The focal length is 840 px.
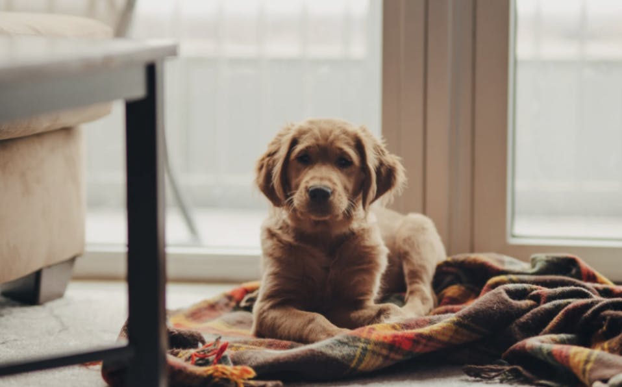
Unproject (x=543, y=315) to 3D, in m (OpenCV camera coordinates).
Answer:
(0.52, 0.27, 1.86)

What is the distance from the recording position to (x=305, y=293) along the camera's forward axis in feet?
7.02

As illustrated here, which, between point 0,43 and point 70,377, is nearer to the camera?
point 0,43

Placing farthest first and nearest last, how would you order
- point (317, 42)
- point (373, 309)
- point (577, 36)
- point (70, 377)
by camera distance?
point (317, 42) → point (577, 36) → point (373, 309) → point (70, 377)

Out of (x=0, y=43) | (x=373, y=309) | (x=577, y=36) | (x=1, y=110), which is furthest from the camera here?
(x=577, y=36)

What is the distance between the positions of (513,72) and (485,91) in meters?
0.11

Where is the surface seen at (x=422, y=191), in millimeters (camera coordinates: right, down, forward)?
(368, -5, 2777)

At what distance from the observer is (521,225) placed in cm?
283

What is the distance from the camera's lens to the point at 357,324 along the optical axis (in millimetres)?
2080

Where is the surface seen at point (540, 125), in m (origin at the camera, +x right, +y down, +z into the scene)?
(0.77, -0.23, 2.83)

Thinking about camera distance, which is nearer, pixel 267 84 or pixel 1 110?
pixel 1 110

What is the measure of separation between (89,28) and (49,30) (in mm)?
213

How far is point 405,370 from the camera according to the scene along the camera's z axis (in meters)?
1.81

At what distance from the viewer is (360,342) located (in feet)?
5.75

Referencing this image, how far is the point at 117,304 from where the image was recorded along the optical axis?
8.16ft

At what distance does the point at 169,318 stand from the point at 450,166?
3.46 feet

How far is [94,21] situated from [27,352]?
40.6 inches

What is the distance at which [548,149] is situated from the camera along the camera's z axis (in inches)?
113

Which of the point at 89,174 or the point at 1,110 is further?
the point at 89,174

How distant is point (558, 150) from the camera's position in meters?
2.89

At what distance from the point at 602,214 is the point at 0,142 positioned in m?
2.01

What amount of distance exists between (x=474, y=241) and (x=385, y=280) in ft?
1.48

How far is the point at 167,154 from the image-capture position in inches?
111
